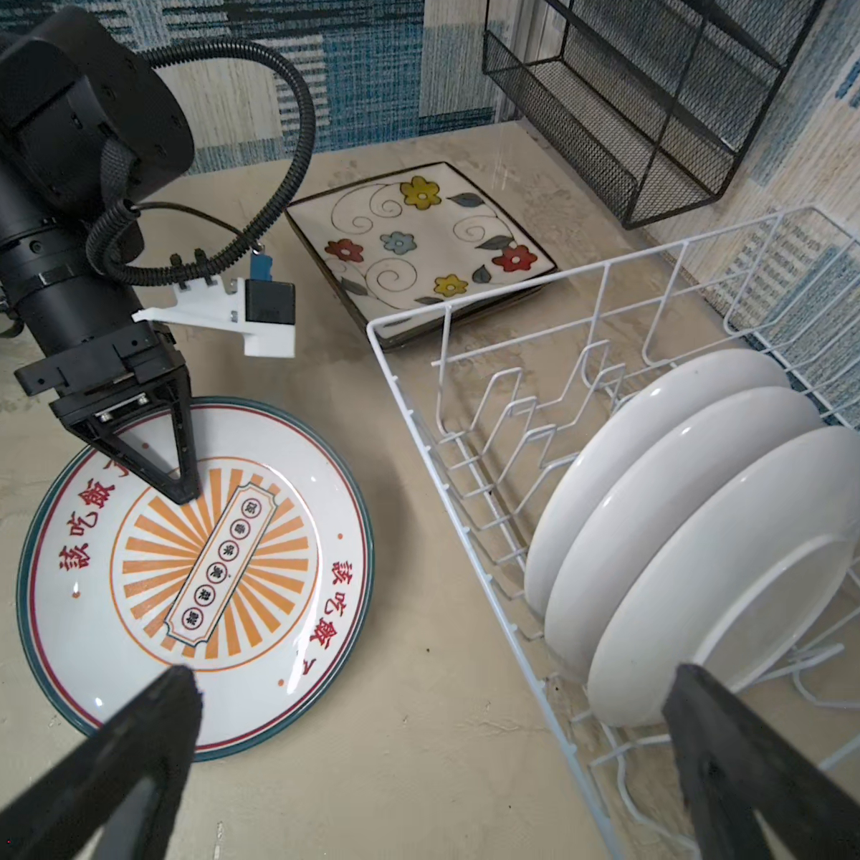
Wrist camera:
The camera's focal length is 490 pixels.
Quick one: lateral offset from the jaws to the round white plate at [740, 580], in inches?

5.5 inches right.

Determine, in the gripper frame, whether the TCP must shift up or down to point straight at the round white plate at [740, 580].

Down.

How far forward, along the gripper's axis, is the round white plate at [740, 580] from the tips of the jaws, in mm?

102 millimetres.

